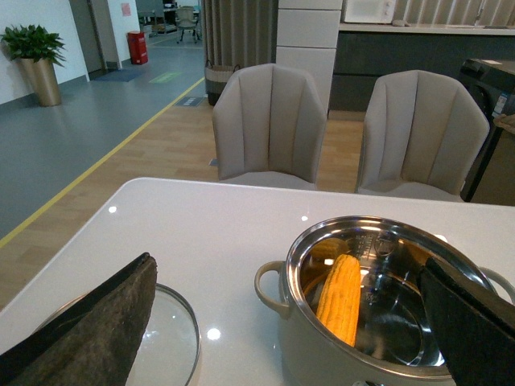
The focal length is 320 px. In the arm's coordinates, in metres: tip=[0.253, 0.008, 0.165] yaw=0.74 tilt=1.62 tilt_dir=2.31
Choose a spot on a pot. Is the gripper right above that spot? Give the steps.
Pot: pixel (319, 358)
Going straight down, the gripper lands: below the picture
Gap right in the picture ≈ 0.061 m
Gap up in the picture ≈ 0.139 m
Picture right, in the arm's axes = (cos(yaw), sin(yaw)) = (cos(0.74), sin(0.74)) = (0.738, 0.674)
Picture up, in the arm's axes = (-sin(yaw), cos(yaw)) = (-0.674, 0.738)
Move = gap right × picture right + gap up × picture up = 0.061 × (0.738, 0.674) + 0.139 × (-0.674, 0.738) = (-0.049, 0.144) m
New position = tip + move = (0.253, 0.008) + (-0.049, 0.144) = (0.204, 0.152) m
Length of the move = √((-0.049)² + 0.144²) = 0.152 m
Lined up (within 0.02 m)? 0.152 ≥ 0.02, so no
